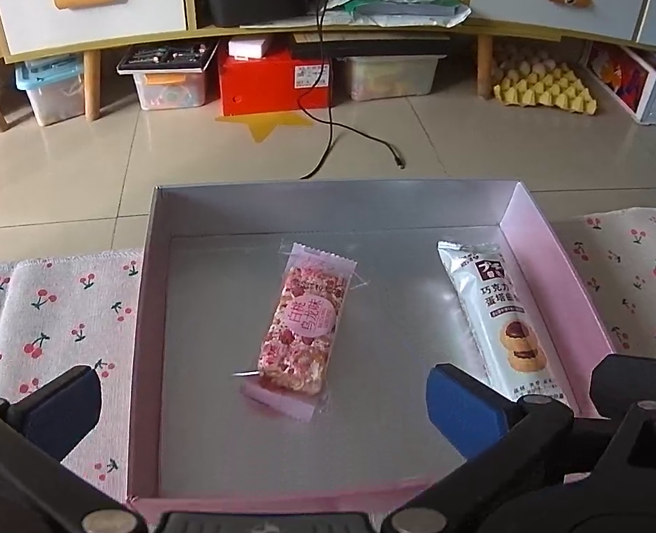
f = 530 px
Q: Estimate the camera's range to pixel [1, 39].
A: 78.0 centimetres
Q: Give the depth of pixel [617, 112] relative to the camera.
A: 117.7 centimetres
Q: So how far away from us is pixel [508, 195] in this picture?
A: 35.5 centimetres
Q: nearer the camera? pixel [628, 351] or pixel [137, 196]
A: pixel [628, 351]
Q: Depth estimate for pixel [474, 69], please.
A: 118.4 centimetres
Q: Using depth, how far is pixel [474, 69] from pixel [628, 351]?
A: 103.7 centimetres
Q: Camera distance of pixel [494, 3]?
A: 91.6 centimetres
